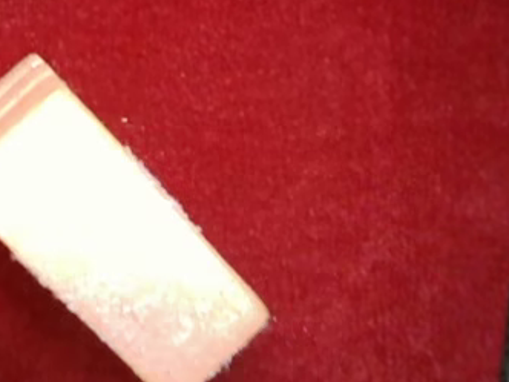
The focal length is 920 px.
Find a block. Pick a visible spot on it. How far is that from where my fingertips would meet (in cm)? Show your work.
Where the fingertips would meet: pixel (178, 344), depth ≈ 12.0 cm
Block: pixel (39, 171), depth ≈ 15.8 cm
Ahead = object depth - fingertip depth = 15.8 - 12.0 = 3.8 cm
Right of the fingertips ≈ -2.2 cm
Down from the fingertips ≈ -2.0 cm
Straight-line distance = √(ahead² + right² + down²) = √(3.8² + (-2.2)² + (-2.0)²) = 4.8 cm
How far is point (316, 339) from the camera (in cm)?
22.0
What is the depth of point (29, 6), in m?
0.186
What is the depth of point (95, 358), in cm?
20.6
